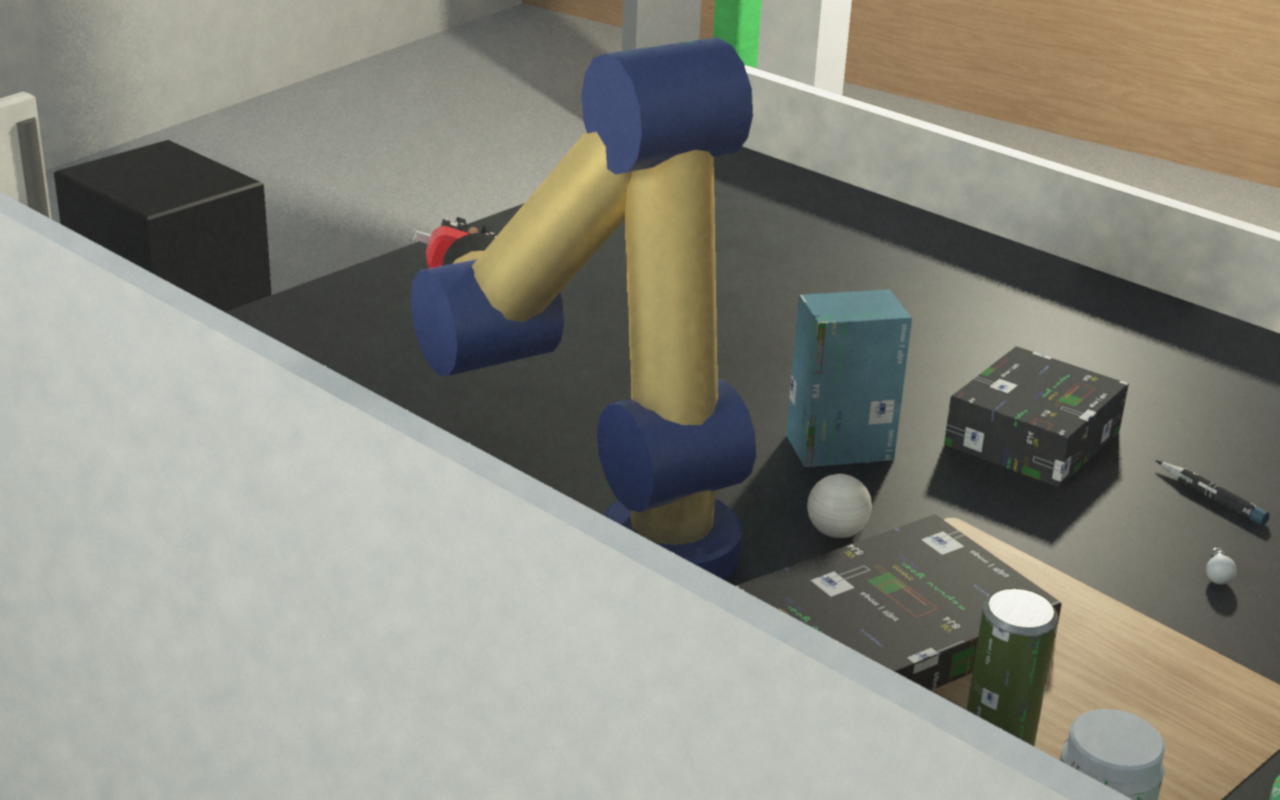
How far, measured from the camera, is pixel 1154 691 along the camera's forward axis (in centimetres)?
139.4

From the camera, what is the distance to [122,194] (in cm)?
285.8

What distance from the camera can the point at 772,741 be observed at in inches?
35.38

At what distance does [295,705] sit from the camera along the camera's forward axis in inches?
48.67

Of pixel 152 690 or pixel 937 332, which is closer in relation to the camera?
pixel 152 690

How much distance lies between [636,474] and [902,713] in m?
0.638

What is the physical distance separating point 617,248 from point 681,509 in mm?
692

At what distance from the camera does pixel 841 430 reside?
1665 millimetres

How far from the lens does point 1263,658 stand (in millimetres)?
1440

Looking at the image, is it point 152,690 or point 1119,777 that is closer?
point 1119,777

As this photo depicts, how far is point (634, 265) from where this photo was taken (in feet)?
4.606

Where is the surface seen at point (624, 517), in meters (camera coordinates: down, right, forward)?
(0.102, -0.013, 1.524)

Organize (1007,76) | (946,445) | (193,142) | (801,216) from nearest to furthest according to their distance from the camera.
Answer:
(946,445) → (801,216) → (193,142) → (1007,76)

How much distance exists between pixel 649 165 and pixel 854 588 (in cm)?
38.5

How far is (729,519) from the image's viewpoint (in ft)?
5.013

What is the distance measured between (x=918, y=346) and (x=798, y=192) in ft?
1.444

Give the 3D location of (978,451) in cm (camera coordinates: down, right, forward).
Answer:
(5.0, 32.7, 170.3)

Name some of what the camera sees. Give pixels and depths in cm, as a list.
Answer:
- bulb (1220,567): 151.7 cm
- jar (1117,752): 115.5 cm
